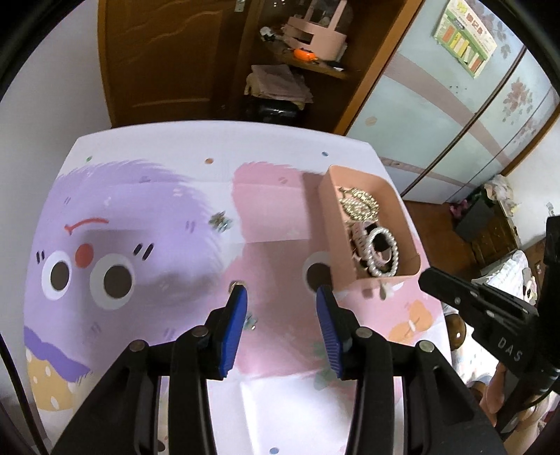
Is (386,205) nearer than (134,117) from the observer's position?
Yes

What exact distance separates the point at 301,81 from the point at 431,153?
33.61 inches

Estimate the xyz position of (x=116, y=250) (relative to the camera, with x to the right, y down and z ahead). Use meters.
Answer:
(-0.193, 0.015, 0.205)

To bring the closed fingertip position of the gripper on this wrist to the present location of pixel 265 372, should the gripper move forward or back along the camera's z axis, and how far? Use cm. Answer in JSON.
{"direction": "forward", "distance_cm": 6.3}

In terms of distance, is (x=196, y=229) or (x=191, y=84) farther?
(x=191, y=84)

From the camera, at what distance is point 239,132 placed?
34.7 cm

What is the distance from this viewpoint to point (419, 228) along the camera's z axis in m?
1.419

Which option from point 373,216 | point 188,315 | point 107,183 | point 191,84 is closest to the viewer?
point 188,315

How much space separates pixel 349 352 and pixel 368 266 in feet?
0.621

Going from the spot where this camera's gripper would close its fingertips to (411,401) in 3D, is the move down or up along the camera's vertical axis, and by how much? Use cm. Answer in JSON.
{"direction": "down", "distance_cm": 2.3}

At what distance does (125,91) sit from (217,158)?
127.2cm

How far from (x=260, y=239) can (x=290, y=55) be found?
2.292ft

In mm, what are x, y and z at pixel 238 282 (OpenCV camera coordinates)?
(-43, 49, 232)

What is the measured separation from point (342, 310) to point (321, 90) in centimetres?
101.9

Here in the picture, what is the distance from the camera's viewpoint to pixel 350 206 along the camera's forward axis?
323 mm

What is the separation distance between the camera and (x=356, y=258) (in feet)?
0.912

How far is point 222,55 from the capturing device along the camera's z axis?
2.823 feet

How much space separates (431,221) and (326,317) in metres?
1.931

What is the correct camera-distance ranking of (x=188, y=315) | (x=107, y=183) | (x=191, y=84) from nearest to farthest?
(x=188, y=315), (x=107, y=183), (x=191, y=84)

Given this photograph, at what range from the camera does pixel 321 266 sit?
26.8 centimetres

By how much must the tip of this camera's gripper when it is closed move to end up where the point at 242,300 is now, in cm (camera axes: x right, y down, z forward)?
(-1.9, -0.2, -2.2)

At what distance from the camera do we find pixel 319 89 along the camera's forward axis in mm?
824

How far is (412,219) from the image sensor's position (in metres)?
1.433

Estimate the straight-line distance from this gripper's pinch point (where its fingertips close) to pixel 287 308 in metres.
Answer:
0.112

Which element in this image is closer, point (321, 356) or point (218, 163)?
point (321, 356)

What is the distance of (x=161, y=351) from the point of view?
0.069m

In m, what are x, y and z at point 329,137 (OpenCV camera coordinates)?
(0.107, -0.212, 0.413)
